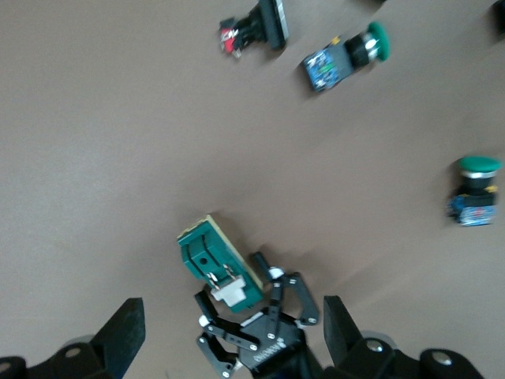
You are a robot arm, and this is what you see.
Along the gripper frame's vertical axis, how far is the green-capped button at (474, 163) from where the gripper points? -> Up: 69 millimeters.
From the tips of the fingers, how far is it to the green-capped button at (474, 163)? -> Roughly 315 millimeters.
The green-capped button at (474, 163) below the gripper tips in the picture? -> No.
